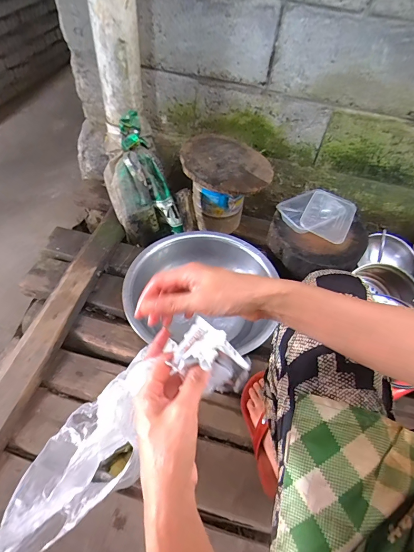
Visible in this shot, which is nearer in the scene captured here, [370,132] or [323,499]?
[323,499]

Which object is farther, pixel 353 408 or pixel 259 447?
pixel 259 447

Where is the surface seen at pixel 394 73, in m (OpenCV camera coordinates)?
(0.451, -0.487, 0.766)

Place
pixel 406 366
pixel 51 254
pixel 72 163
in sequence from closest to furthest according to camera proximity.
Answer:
pixel 406 366 < pixel 51 254 < pixel 72 163

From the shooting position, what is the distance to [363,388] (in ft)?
1.156

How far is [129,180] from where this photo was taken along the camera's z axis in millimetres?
939

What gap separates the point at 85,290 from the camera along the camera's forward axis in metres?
0.874

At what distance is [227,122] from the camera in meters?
0.993

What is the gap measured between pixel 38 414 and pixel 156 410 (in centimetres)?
54.4

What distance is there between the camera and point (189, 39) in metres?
0.848

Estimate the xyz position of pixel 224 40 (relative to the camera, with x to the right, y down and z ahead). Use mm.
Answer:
(46, -611, 827)

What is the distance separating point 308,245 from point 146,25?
0.723 meters

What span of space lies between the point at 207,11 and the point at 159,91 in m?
0.247

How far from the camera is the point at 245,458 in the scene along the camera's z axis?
64.9 centimetres

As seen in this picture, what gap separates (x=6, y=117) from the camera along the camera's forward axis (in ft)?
5.921

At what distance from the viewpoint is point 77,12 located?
2.808 feet

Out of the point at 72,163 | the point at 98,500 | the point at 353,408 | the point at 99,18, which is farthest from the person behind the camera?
the point at 72,163

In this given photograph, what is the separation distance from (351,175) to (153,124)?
656 millimetres

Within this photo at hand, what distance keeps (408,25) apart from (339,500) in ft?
3.070

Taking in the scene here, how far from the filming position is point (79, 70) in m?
0.988

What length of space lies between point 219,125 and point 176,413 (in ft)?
3.121

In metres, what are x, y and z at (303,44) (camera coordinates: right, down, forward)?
(0.237, -0.567, 0.781)

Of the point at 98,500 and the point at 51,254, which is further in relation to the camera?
the point at 51,254
